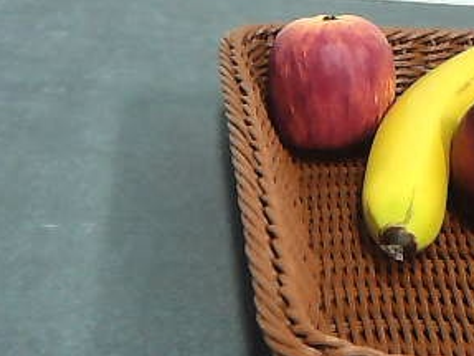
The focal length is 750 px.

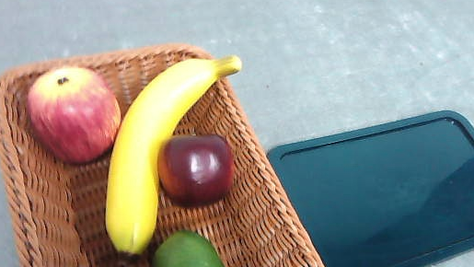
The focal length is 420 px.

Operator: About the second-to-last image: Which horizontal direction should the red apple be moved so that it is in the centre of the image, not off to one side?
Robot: left
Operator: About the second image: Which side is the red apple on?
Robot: left
